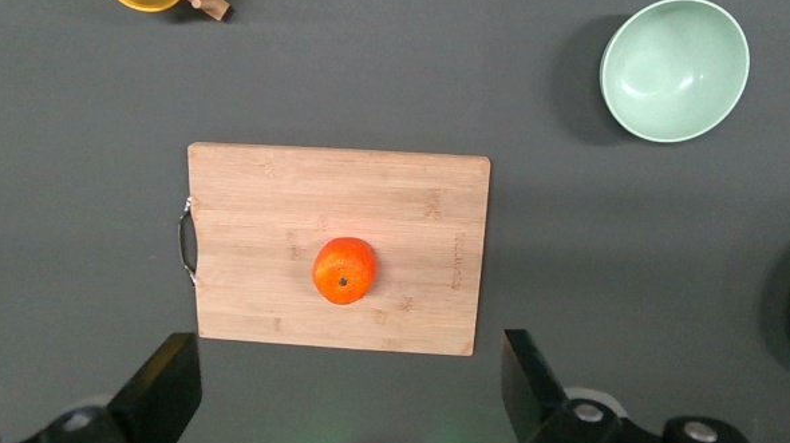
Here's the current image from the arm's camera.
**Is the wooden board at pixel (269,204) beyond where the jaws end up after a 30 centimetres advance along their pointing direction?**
yes

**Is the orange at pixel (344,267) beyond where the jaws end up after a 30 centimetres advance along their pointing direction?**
yes

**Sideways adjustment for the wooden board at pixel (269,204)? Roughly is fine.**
left: 5 inches

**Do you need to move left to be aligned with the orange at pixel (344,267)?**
yes

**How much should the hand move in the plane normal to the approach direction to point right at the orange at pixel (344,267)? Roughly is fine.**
left: 1 inch; down: 3 inches

